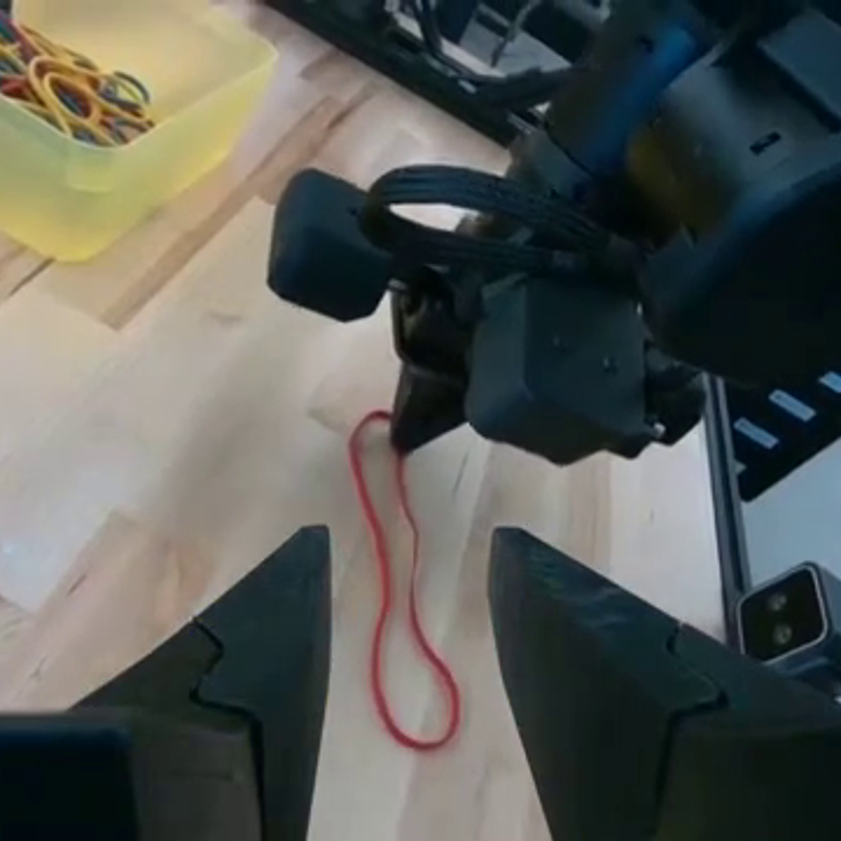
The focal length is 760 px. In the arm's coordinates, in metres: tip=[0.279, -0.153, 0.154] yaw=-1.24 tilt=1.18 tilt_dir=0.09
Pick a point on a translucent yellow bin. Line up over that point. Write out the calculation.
Translucent yellow bin: pixel (50, 188)
Spot straight below the gripper: (107, 833)
Offset right in the picture ≈ -0.082 m
Offset up in the picture ≈ 0.221 m
Picture right, in the arm's axes = (cos(yaw), sin(yaw)) = (cos(-1.24), sin(-1.24)) = (0.325, -0.946)
Picture up, in the arm's axes = (-sin(yaw), cos(yaw)) = (0.946, 0.325)
Move = offset right × picture right + offset up × picture up = -0.082 × (0.325, -0.946) + 0.221 × (0.946, 0.325) = (0.182, 0.149) m
Target = tip + move = (0.279, -0.153) + (0.182, 0.149) = (0.461, -0.004) m
Length of the move = √(0.182² + 0.149²) = 0.235 m
Lined up already (within 0.02 m)? 0.235 ≥ 0.02, so no
